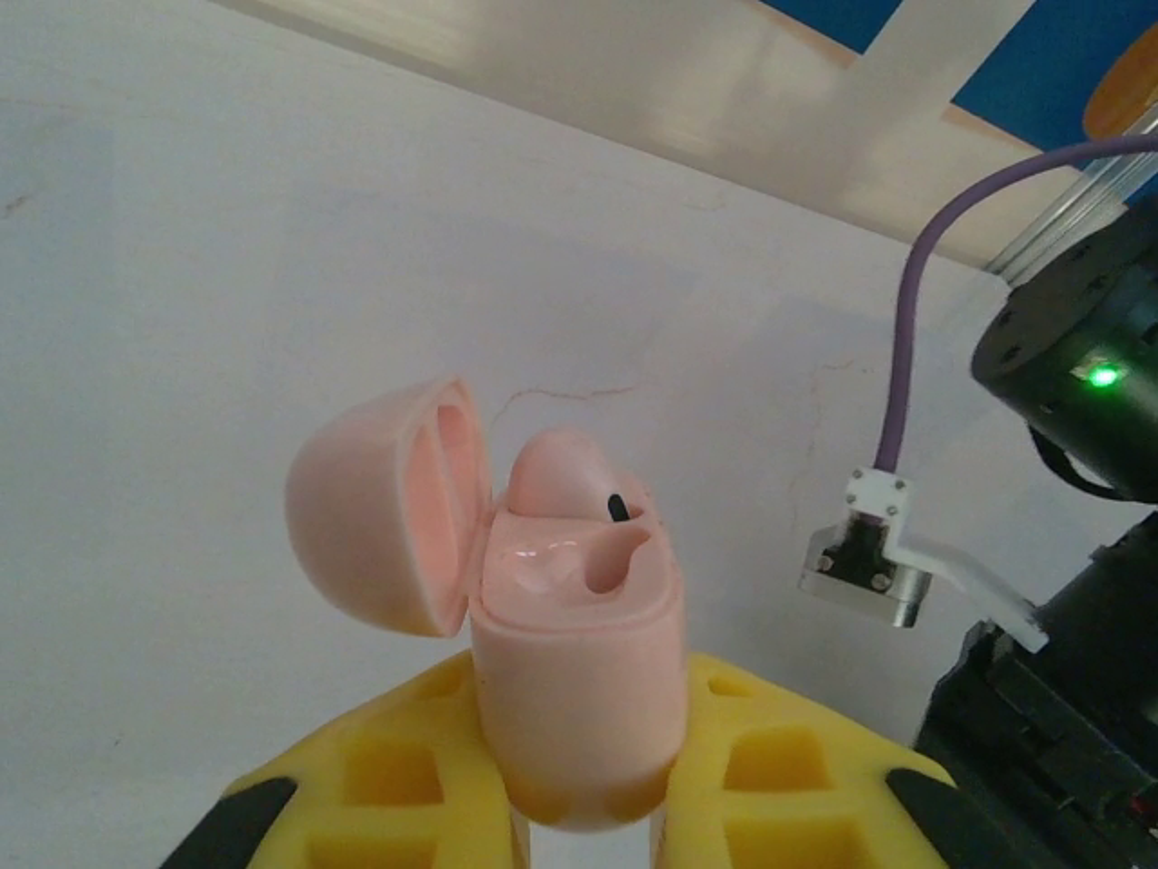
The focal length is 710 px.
Camera-frame coordinates of the earbud (x forward, y left, z up), in meters? [0.082, 0.002, -0.005]
